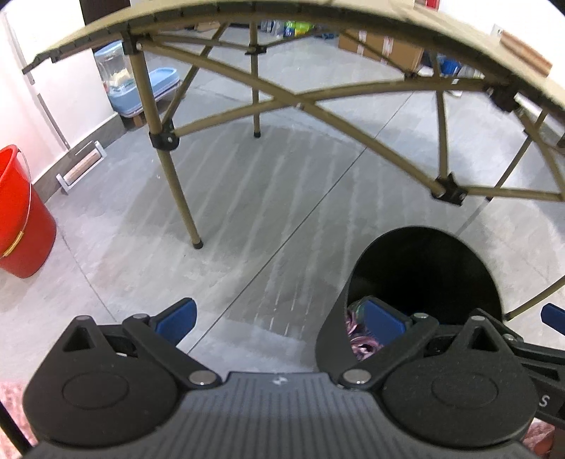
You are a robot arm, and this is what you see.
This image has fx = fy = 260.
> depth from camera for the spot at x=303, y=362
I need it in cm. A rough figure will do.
About 46 cm
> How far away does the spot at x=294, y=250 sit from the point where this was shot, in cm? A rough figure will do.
About 59 cm
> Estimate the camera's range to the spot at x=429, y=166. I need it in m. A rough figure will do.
About 0.77 m
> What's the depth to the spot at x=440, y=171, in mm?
About 295 mm
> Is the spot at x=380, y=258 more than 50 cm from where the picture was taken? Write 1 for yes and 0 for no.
0
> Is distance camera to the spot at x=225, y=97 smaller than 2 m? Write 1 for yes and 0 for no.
1
